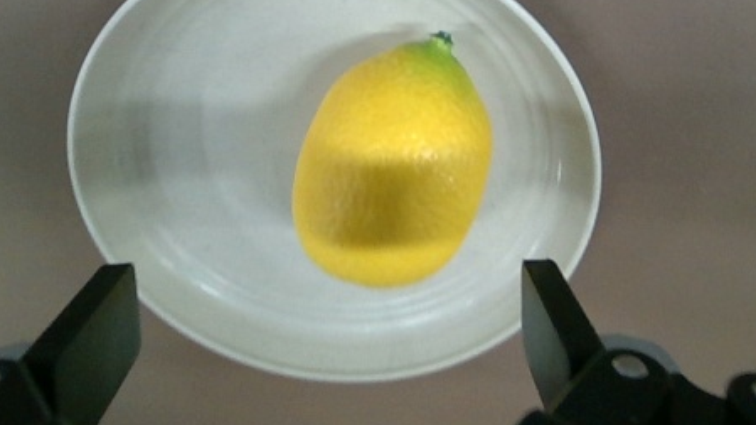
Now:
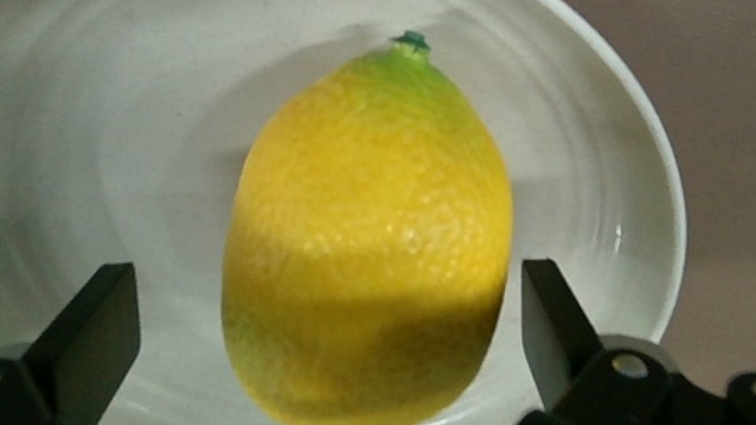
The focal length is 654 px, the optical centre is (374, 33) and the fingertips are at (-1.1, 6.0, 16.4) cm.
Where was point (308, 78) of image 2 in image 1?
[368, 52]
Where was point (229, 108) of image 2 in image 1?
[304, 67]
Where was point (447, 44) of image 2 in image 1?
[461, 44]
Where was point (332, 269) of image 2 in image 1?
[382, 165]
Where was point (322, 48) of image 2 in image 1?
[377, 34]
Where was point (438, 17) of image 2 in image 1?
[458, 26]
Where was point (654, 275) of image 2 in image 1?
[580, 204]
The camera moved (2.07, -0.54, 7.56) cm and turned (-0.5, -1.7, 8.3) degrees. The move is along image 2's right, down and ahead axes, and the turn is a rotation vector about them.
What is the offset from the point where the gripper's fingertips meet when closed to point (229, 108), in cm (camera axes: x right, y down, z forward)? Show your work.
Same point in image 1: (304, 67)
Lens distortion: small
Without the rotation = (304, 67) rotated by (0.5, 1.7, -8.3) degrees = (329, 70)
Parallax in x = 329 − 229 = 100 px
Pixels from centre = 329 − 374 = -45 px
Depth = (focal length × move right − pixels from centre × move ahead) / parallax = (654 × 2.07 − (-45) × 7.56) / 100 = (1353.78 − (-340.2)) / 100 = 1693.98 / 100 = 16.9 cm
Right of the camera = (x − centre x) × depth / focal length = (229 − 374) × 16.9 / 654 = -3.7 cm
Down from the camera = (y − centre y) × depth / focal length = (108 − 33) × 16.9 / 654 = 1.9 cm
Offset = (right, down, depth) − fingertips = (-3.7, 1.9, 16.9) − (-1.1, 6.0, 16.4) = (-2.6, -4.1, 0.5) cm
Between the fingers? no
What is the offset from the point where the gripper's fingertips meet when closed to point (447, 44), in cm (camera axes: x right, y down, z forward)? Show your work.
Same point in image 1: (461, 44)
Lens distortion: small
Without the rotation = (461, 44) rotated by (0.5, 1.7, -8.3) degrees = (481, 24)
Parallax in x = 481 − 447 = 34 px
Pixels from centre = 481 − 374 = 107 px
Depth = (focal length × move right − pixels from centre × move ahead) / parallax = (654 × 2.07 − 107 × 7.56) / 34 = (1353.78 − 808.92) / 34 = 544.86 / 34 = 16.0 cm
Right of the camera = (x − centre x) × depth / focal length = (447 − 374) × 16.0 / 654 = 1.8 cm
Down from the camera = (y − centre y) × depth / focal length = (44 − 33) × 16.0 / 654 = 0.3 cm
Offset = (right, down, depth) − fingertips = (1.8, 0.3, 16.0) − (-1.1, 6.0, 16.4) = (2.9, -5.7, -0.4) cm
Between the fingers? no
